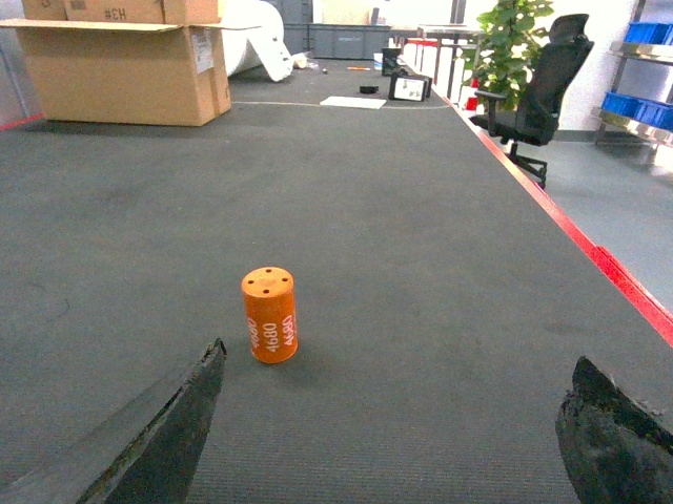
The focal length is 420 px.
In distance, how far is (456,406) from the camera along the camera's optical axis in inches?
14.08

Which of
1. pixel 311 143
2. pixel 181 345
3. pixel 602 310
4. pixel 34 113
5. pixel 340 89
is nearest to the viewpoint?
pixel 181 345

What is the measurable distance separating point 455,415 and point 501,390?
0.054 m

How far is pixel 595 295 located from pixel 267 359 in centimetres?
39.4

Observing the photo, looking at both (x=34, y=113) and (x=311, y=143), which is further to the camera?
(x=34, y=113)

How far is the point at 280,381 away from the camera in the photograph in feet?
1.229

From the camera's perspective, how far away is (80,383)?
36.8cm

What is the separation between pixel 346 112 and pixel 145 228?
0.890 m

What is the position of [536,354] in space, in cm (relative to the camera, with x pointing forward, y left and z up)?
(41.4, -18.9, -9.1)

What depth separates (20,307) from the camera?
0.458 meters

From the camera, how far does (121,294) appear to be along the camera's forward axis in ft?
1.578

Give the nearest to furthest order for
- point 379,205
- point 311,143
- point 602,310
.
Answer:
1. point 602,310
2. point 379,205
3. point 311,143

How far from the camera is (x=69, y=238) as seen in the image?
593mm

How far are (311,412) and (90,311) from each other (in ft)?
0.906

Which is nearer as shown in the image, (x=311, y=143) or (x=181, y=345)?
(x=181, y=345)

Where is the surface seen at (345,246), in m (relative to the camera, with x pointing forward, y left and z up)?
(0.594, -0.002, 0.022)

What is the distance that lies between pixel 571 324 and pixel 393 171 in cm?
52.0

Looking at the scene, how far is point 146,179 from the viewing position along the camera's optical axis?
806 mm

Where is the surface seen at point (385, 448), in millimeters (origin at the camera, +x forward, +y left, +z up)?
(324, -32, -144)

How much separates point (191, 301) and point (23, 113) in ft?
3.777

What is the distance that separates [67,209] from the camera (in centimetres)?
67.9

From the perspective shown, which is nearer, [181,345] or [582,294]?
[181,345]

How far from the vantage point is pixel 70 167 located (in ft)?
2.808
